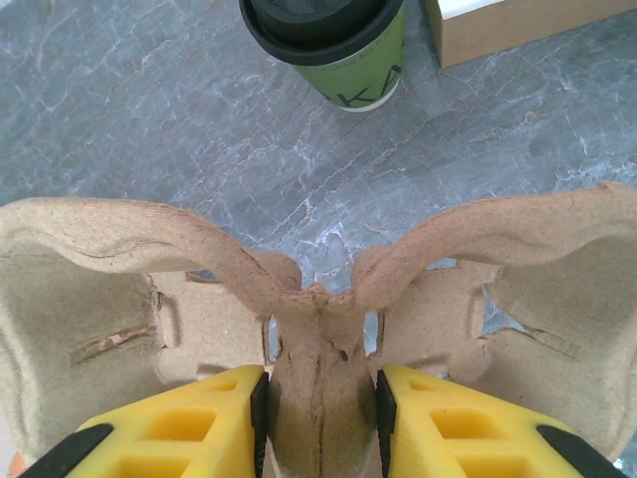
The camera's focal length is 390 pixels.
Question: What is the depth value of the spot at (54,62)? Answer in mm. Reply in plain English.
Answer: The distance between the lens and the spot at (54,62) is 398 millimetres.

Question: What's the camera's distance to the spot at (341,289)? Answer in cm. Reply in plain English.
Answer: The spot at (341,289) has a depth from the camera of 29 centimetres.

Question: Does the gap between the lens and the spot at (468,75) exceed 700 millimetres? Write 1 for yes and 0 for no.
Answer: 0

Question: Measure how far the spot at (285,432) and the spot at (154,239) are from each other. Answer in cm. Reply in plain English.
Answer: Straight-line distance, the spot at (285,432) to the spot at (154,239): 5 centimetres.

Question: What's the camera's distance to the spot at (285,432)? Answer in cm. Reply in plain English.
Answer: In this image, the depth of the spot at (285,432) is roughly 9 centimetres.

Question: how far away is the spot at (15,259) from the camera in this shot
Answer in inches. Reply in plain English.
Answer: The spot at (15,259) lies at roughly 4 inches from the camera.

